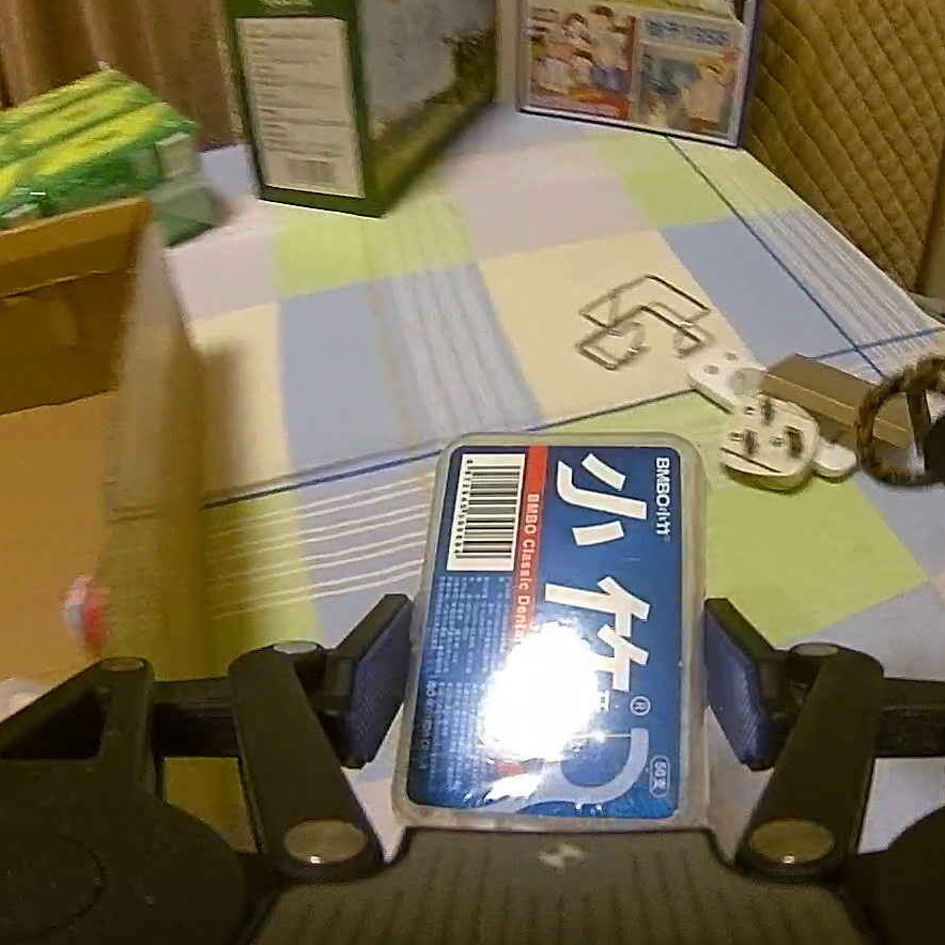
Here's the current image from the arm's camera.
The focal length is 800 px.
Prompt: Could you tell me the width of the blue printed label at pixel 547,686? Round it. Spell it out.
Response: Five centimetres

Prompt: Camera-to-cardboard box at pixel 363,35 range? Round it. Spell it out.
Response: Fifty-one centimetres

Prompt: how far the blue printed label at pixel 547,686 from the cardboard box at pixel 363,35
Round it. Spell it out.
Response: Fifty-one centimetres

